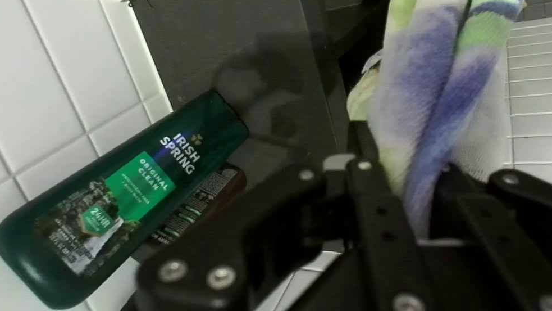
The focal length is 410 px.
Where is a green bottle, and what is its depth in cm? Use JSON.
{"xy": [67, 238], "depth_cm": 31.8}
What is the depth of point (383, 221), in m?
0.094
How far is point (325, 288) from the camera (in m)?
0.083
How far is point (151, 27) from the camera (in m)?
0.449
